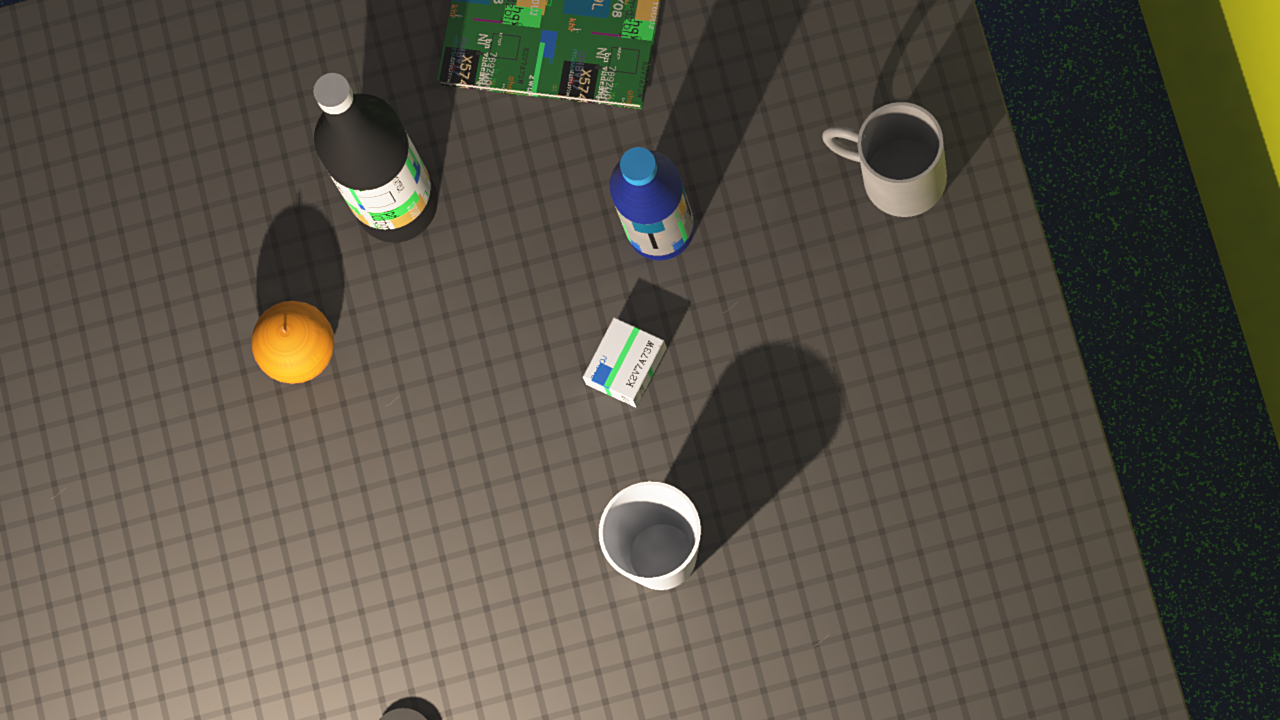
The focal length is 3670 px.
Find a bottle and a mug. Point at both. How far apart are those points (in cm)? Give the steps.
Bottle: at (652, 204), depth ≈ 313.8 cm
Mug: at (897, 157), depth ≈ 326.4 cm
Gap in the image plane ≈ 22.4 cm
Depth gap = 326.4 - 313.8 = 12.6 cm
Straight-line distance = √(gap in the image plane² + depth gap²) = √(22.4² + 12.6²) = 25.7 cm
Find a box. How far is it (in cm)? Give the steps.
Location: (624, 362)
Edge pixels: (608, 394), (641, 330)
Apparent size = √((641 - 608)² + (394 - 330)²) = 72 px
Actual size ≈ 6.4 cm
Distance from the camera = focal length × actual size / apparent size = 3670 × 6.4 / 72 = 326.2 cm
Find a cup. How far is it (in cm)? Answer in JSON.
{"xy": [651, 534], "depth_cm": 319.7}
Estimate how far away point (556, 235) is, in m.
3.29
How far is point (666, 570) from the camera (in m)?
3.19
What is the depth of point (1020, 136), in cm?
398.5
